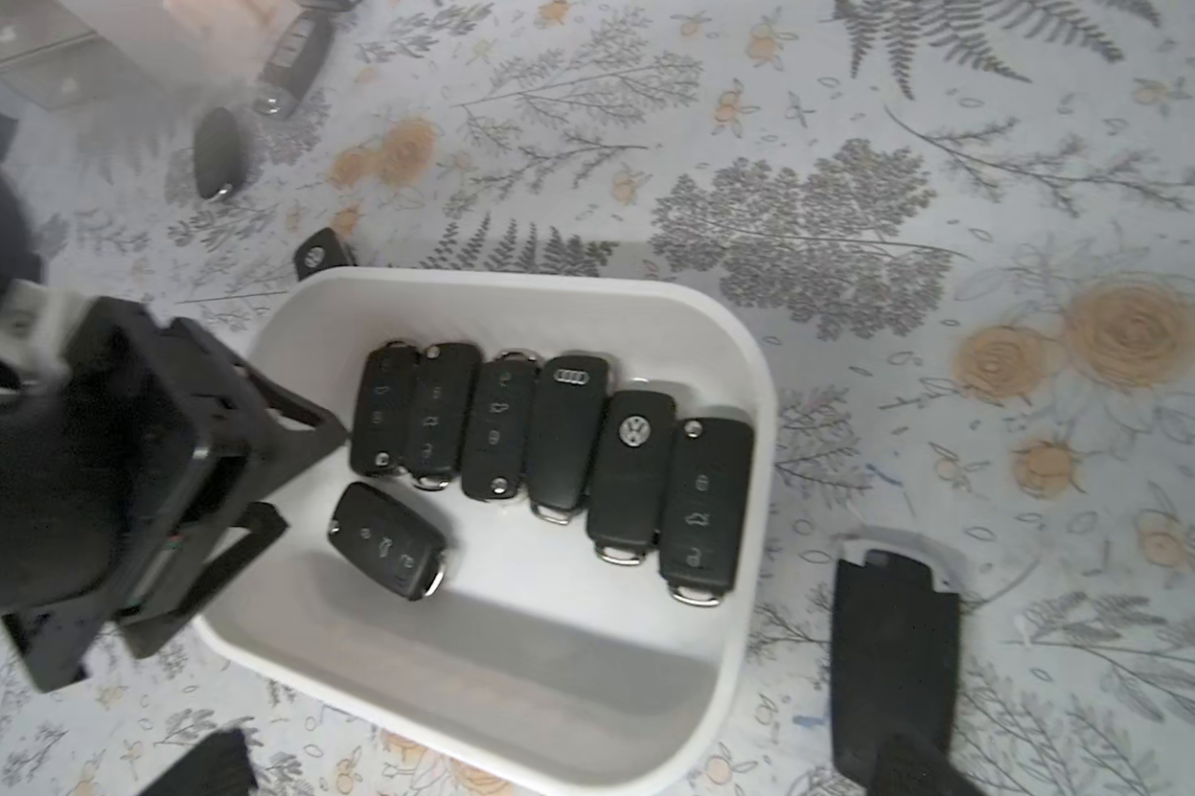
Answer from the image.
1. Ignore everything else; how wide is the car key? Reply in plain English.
Looks like 3.7 centimeters.
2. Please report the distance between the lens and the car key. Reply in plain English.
30.5 centimeters, roughly.
